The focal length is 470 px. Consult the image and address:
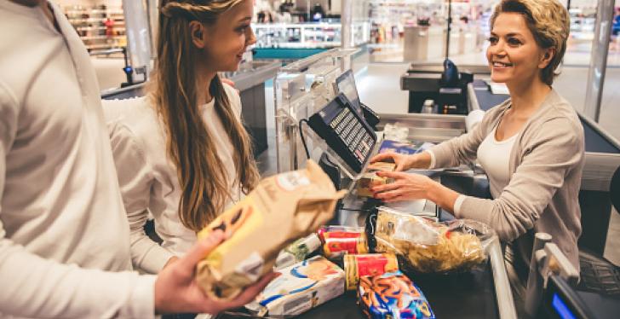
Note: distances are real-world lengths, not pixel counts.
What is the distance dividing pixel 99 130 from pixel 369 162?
1184mm

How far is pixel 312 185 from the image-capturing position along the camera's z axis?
69 cm

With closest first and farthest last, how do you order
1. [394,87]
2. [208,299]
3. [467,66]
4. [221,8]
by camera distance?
[208,299]
[221,8]
[467,66]
[394,87]

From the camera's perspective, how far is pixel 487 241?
4.45 feet

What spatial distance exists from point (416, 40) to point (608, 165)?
11464 mm

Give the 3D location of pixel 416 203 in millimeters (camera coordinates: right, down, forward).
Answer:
(391, 161, 1730)

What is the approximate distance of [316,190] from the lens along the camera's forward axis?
0.68 m

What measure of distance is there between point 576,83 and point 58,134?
11.4 m

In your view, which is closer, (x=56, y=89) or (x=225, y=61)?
(x=56, y=89)

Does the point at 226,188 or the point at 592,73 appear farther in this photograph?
the point at 592,73

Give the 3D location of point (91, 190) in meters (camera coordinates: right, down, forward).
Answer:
(-0.37, 0.05, 0.81)

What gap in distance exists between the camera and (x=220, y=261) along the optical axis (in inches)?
25.2

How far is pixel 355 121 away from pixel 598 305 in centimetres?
110

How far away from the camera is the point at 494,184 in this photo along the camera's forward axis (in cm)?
193

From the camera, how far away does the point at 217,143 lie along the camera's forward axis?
4.61 ft

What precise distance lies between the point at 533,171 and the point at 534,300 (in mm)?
539

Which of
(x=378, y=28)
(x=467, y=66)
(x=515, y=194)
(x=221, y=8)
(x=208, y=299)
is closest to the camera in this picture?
(x=208, y=299)

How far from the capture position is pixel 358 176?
1689 millimetres

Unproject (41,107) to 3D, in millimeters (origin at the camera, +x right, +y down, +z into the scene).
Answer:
(-411, -80, 724)

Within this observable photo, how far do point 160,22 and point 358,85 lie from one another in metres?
9.30

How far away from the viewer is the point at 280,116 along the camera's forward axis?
151 centimetres

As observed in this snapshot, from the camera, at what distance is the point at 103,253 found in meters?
0.84

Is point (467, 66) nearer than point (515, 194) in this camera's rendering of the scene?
No
